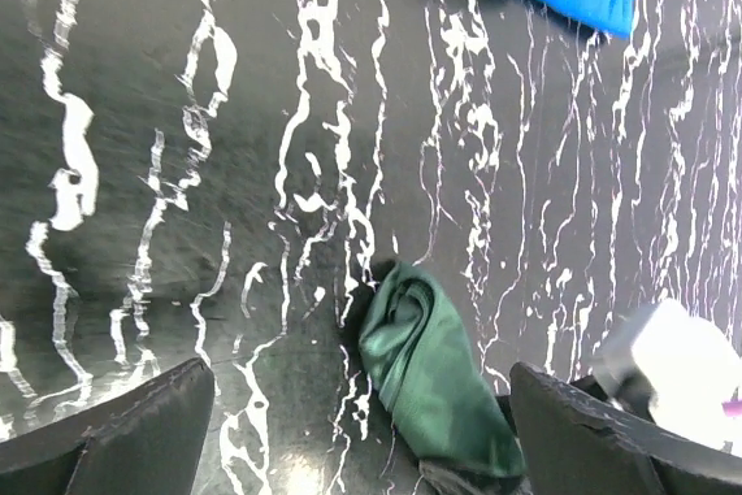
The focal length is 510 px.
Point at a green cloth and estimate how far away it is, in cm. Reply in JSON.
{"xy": [413, 344], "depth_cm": 28.2}
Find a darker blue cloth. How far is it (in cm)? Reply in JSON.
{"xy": [610, 17], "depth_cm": 39.7}
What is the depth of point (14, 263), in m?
0.190
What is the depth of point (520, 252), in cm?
37.8
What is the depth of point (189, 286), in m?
0.230
